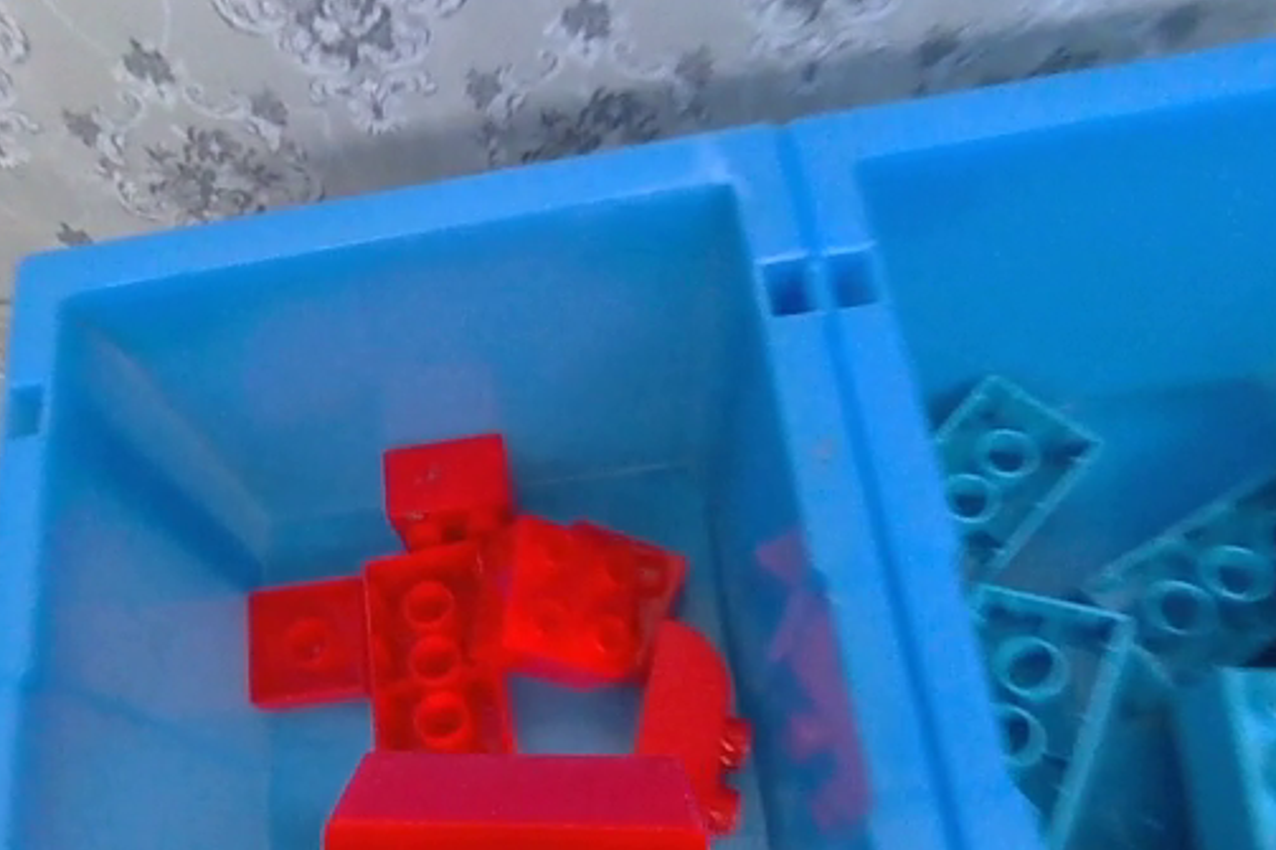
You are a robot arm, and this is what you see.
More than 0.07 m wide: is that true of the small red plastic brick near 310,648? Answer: no
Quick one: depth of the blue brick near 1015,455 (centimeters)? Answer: 24.7 cm
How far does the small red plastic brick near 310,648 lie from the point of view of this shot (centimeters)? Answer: 26.8 cm
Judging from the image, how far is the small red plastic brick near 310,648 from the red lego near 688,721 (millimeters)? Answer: 103 mm
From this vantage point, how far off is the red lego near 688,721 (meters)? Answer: 0.227 m
